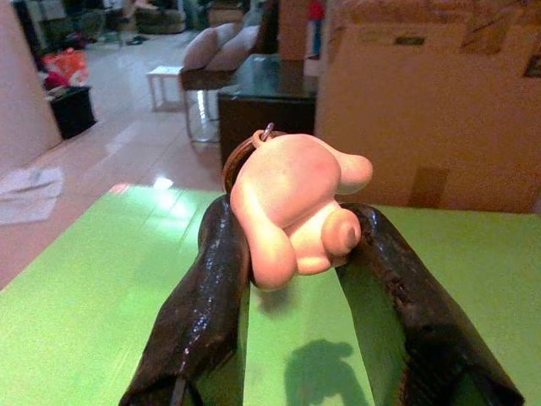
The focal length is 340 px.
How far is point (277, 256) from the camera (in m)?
0.08
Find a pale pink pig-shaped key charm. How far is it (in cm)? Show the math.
Location: (299, 232)
Endpoints: (282, 286), (310, 135)
Span in the image = sqrt((310 - 282)^2 + (286 - 135)^2) = 154 px
Real span: about 4.0 cm
Depth = focal length * real span / span in the image = 340 * 4.0 / 154 = 8.8 cm
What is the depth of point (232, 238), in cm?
7.6
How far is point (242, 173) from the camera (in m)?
0.09
